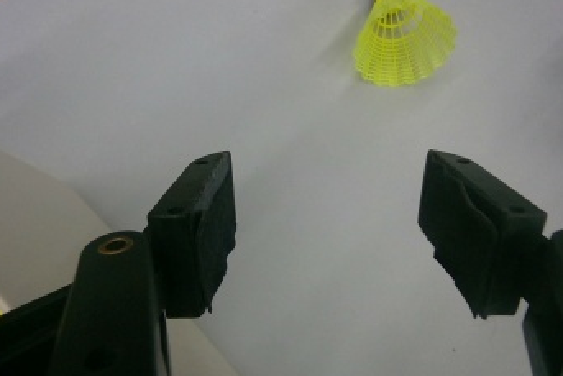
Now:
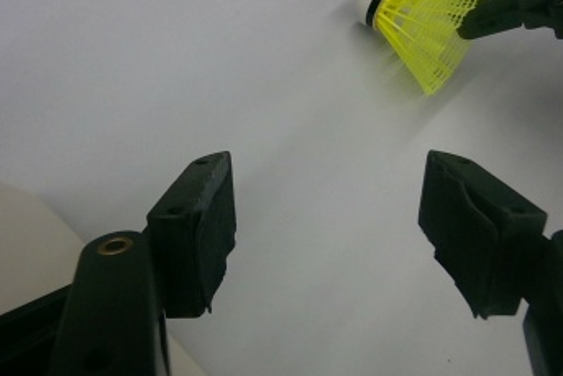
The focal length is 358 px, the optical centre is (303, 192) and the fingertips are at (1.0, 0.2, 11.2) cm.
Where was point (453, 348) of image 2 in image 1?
[458, 340]
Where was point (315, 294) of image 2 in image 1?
[321, 291]
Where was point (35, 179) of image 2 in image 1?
[63, 167]
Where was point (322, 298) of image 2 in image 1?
[327, 295]
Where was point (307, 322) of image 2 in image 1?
[313, 318]
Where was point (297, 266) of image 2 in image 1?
[302, 263]
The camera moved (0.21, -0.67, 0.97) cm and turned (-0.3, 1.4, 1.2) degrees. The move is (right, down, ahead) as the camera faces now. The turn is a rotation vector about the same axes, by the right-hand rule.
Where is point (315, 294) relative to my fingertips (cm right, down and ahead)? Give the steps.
In image 1: (321, 291)
Lens distortion: small
Corrected for the turn = (321, 291) rotated by (0.3, -1.4, -1.2) degrees = (314, 289)
Shift in y = 289 − 294 = -5 px, too small to triangulate
Depth ≈ 21.9 cm
Right of the camera = (x − centre x) × depth / focal length = (315 − 303) × 21.9 / 358 = 0.7 cm
Down from the camera = (y − centre y) × depth / focal length = (294 − 192) × 21.9 / 358 = 6.2 cm
Offset = (right, down, depth) − fingertips = (0.7, 6.2, 21.9) − (1.0, 0.2, 11.2) = (-0.3, 6.0, 10.7) cm
Between the fingers? no
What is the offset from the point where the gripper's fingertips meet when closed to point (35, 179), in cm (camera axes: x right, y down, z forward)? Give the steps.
In image 1: (63, 167)
Lens distortion: small
Corrected for the turn = (63, 167) rotated by (0.3, -1.4, -1.2) degrees = (50, 170)
Shift in x = 50 − 35 = 15 px
Pixels from centre = 50 − 303 = -253 px
Depth = (focal length × move right − pixels from centre × move ahead) / shift = (358 × 0.21 − (-253) × 0.97) / 15 = (75.18 − (-245.41)) / 15 = 320.59 / 15 = 21.4 cm
Right of the camera ≈ -16.3 cm
Down from the camera ≈ -0.8 cm
Offset = (right, down, depth) − fingertips = (-16.3, -0.8, 21.4) − (1.0, 0.2, 11.2) = (-17.3, -1.0, 10.2) cm
Between the fingers? no
